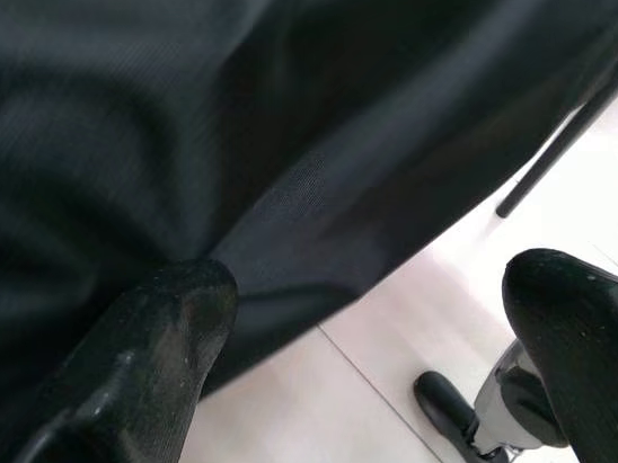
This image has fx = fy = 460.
So how far away from us is the spot at pixel 120,33 in this picture? A rough figure will do. Answer in a sentence. Answer: The distance from the camera to the spot at pixel 120,33 is 7 cm.
Find the black cloth and give the pixel. Answer: 247,140
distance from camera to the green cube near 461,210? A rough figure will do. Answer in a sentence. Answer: I can't see the green cube here.
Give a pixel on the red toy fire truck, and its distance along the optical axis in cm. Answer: This image doesn't seem to have a red toy fire truck in it.
Guess how far the spot at pixel 183,310 is from the lens. A rough figure will do. Answer in a sentence. Answer: The spot at pixel 183,310 lies at roughly 8 cm from the camera.
